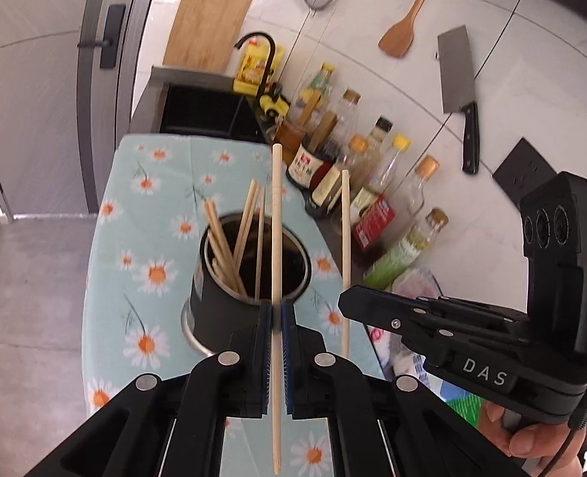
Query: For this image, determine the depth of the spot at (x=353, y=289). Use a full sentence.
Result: Looking through the camera, the spot at (x=353, y=289) is about 15.5 cm away.
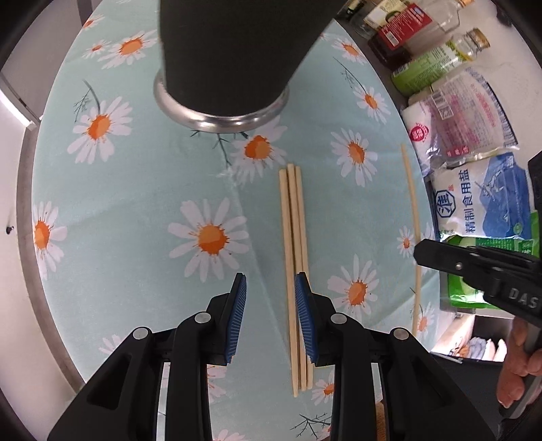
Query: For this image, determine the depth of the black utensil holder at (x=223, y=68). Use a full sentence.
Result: Looking through the camera, the black utensil holder at (x=223, y=68) is about 8.8 cm away.
